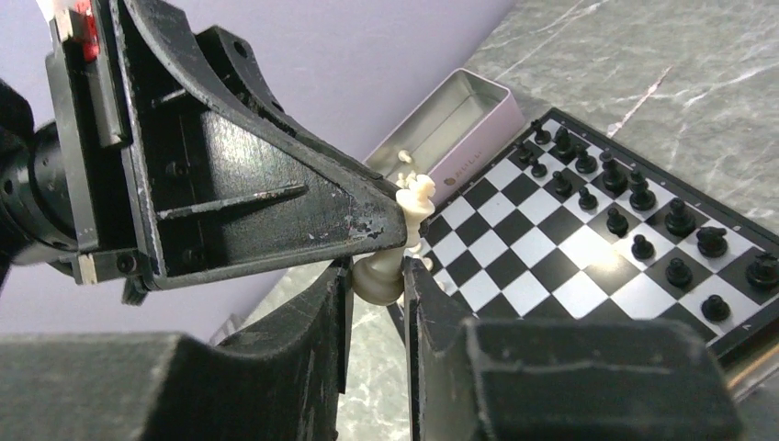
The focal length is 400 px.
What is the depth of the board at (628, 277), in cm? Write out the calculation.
Real size ≈ 27.6 cm
Opposite edges: (467, 183), (747, 346)
Size in the image = √((747 - 467)² + (346 - 183)²) = 324 px
Depth = focal length × real size / size in the image = 400 × 27.6 / 324 = 34.1 cm
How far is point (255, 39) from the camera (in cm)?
46.8
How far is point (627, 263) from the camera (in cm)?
31.6
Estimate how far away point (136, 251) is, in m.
0.130
